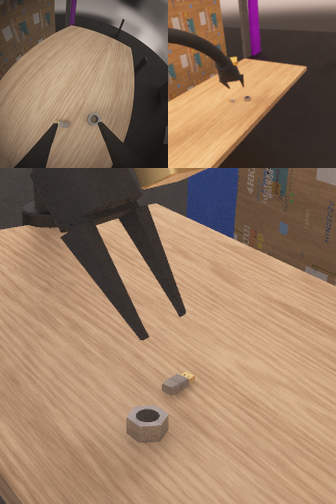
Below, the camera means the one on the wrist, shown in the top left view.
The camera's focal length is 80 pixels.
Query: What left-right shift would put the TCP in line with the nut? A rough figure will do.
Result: Right 5 centimeters
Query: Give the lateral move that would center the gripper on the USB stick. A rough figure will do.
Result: Left 4 centimeters
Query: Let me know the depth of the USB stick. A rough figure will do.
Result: About 17 centimeters
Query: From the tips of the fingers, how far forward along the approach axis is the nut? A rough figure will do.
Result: About 7 centimeters
